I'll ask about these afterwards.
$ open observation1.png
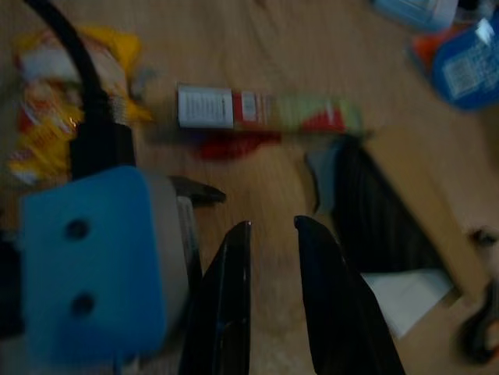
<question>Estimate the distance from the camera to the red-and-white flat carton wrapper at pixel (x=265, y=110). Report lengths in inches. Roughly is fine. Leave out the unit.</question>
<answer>9</answer>
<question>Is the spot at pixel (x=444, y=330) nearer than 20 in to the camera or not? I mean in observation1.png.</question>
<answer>yes</answer>
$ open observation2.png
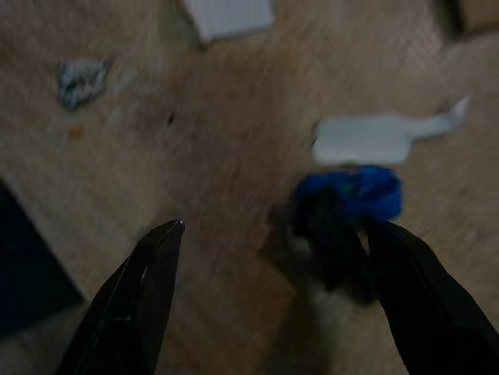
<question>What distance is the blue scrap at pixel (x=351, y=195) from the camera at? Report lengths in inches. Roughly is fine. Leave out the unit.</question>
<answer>4</answer>
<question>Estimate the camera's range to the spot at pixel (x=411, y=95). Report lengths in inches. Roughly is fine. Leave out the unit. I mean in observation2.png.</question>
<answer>5</answer>
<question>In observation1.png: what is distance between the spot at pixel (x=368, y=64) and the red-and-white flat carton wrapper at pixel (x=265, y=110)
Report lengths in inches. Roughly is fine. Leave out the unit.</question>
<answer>5</answer>
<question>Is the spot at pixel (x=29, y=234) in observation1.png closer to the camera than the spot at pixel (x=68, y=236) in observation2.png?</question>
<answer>yes</answer>
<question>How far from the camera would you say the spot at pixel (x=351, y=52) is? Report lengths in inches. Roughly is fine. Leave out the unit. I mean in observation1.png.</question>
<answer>12</answer>
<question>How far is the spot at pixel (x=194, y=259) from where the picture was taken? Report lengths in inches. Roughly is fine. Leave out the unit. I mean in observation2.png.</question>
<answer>5</answer>
